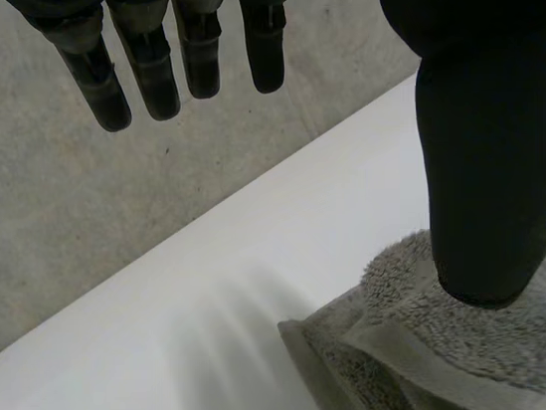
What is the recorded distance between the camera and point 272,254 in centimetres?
39.1

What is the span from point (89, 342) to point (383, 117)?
462 mm

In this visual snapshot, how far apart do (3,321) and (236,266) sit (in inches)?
12.75

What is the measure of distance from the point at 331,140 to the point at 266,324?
336 millimetres

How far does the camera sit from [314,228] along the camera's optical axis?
0.40 meters

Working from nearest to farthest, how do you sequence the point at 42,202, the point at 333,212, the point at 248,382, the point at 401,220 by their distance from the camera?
the point at 248,382, the point at 401,220, the point at 333,212, the point at 42,202

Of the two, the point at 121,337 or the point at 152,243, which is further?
the point at 152,243

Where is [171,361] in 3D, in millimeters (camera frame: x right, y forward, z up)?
(-83, 313, -128)

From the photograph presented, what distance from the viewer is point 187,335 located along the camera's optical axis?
1.098 feet

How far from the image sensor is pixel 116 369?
334 mm

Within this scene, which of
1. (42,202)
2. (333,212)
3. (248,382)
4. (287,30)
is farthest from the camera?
(287,30)

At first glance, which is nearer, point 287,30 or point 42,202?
point 42,202

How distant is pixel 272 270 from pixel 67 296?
1.015 feet

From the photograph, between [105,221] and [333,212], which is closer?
[333,212]

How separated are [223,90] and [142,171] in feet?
0.51

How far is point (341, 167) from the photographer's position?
19.02 inches

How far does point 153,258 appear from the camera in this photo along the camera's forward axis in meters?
0.51

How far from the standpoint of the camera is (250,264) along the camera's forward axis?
392 mm

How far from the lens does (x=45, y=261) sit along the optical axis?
1.606 ft

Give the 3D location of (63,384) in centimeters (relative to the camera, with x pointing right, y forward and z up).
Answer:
(-19.2, 35.0, -16.5)

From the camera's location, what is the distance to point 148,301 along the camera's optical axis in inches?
16.39

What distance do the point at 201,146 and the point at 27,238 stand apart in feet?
0.81

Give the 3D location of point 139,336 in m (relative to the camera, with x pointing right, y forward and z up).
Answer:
(-0.126, 0.363, -0.125)
